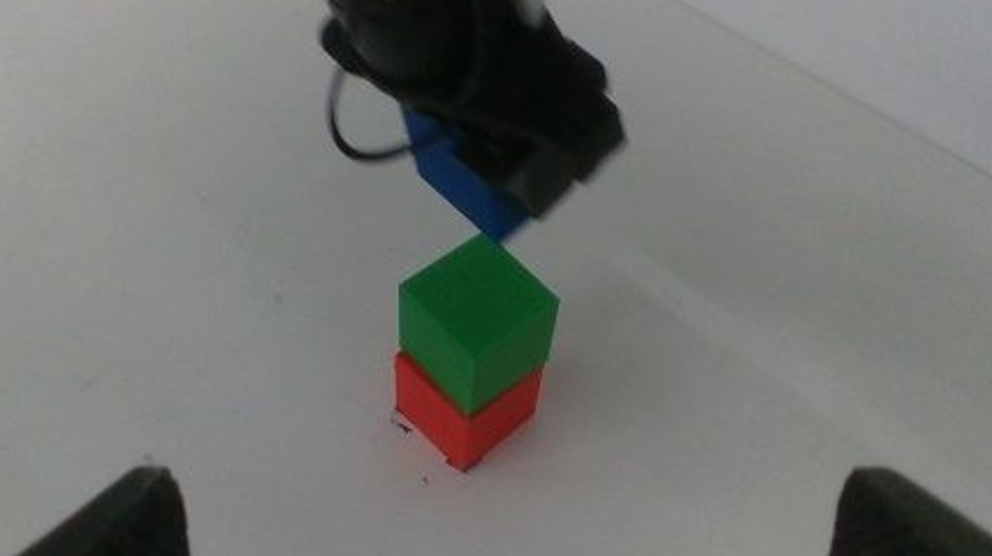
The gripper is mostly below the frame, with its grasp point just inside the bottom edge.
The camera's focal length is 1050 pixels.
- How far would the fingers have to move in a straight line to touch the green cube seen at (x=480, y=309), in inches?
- About 12.6 in.
